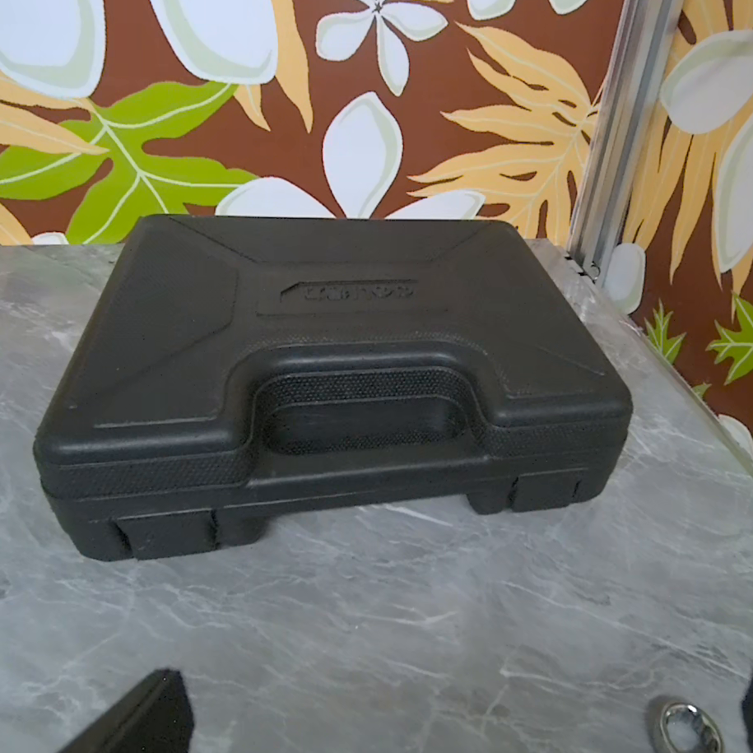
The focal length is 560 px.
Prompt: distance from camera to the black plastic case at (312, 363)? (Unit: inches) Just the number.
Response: 9.3

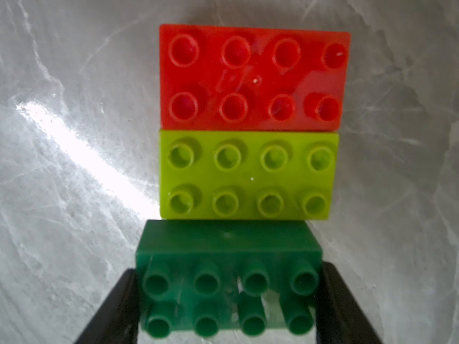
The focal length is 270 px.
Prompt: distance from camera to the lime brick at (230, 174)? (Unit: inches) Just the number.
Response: 3.7

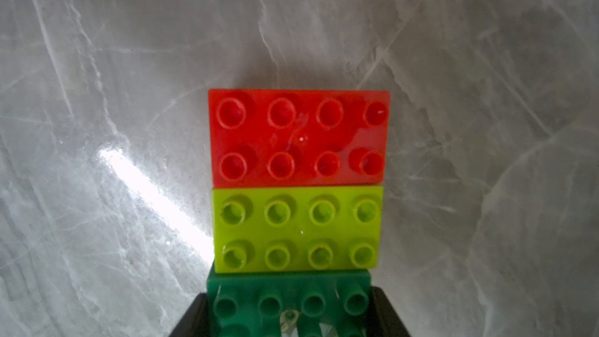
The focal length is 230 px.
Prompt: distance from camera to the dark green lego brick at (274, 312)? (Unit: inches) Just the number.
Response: 3.4

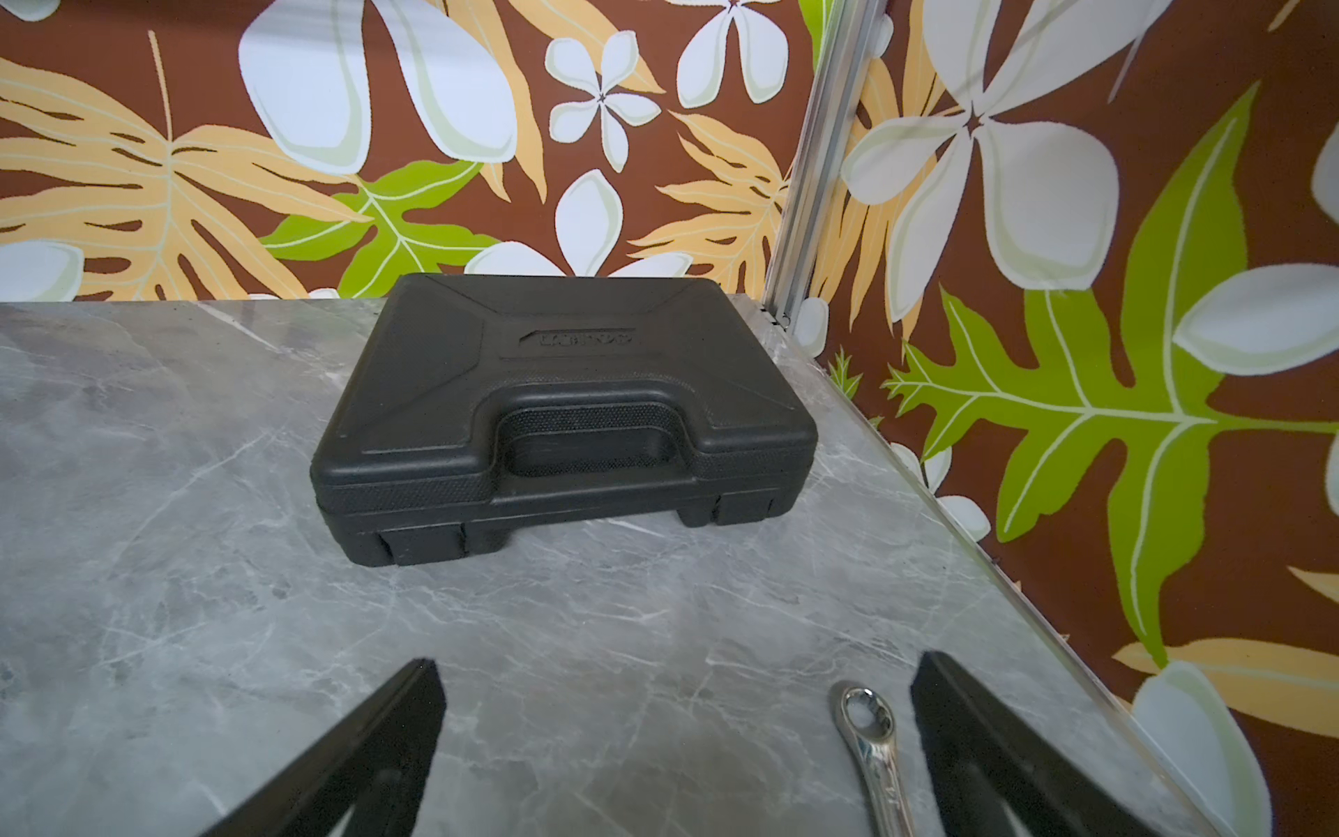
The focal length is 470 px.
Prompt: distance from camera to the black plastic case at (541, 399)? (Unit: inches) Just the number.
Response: 9.3

